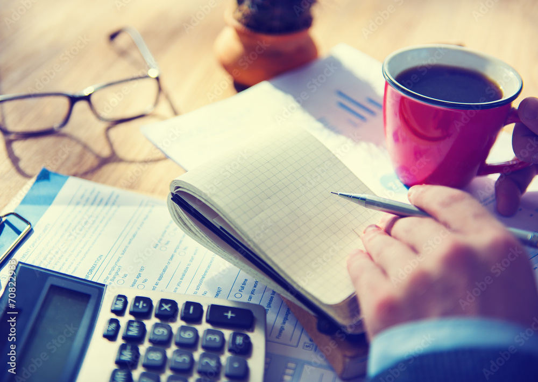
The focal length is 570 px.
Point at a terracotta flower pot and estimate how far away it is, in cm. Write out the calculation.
Pixel: (260, 51)
Edge pixels: (214, 49), (317, 53)
Apparent span = √((317 − 214)² + (53 − 49)²) = 103 px
True span ≈ 8.3 cm
Depth = focal length × true span ÷ apparent span = 570 × 8.3 ÷ 103 = 45.9 cm
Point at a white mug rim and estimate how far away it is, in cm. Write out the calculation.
Pixel: (448, 103)
Edge pixels: (382, 68), (521, 89)
Apparent span = √((521 − 382)² + (89 − 68)²) = 141 px
True span ≈ 8.3 cm
Depth = focal length × true span ÷ apparent span = 570 × 8.3 ÷ 141 = 33.6 cm
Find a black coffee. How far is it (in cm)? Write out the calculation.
Pixel: (450, 84)
Edge pixels: (396, 76), (502, 91)
Apparent span = √((502 − 396)² + (91 − 76)²) = 107 px
True span ≈ 6.8 cm
Depth = focal length × true span ÷ apparent span = 570 × 6.8 ÷ 107 = 36.2 cm
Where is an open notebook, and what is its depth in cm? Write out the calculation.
Pixel: (281, 219)
Edge pixels: (210, 160), (361, 327)
Apparent span = √((361 − 210)² + (327 − 160)²) = 225 px
True span ≈ 12.3 cm
Depth = focal length × true span ÷ apparent span = 570 × 12.3 ÷ 225 = 31.2 cm
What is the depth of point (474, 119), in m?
0.332
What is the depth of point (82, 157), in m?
0.408
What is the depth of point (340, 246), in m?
0.309
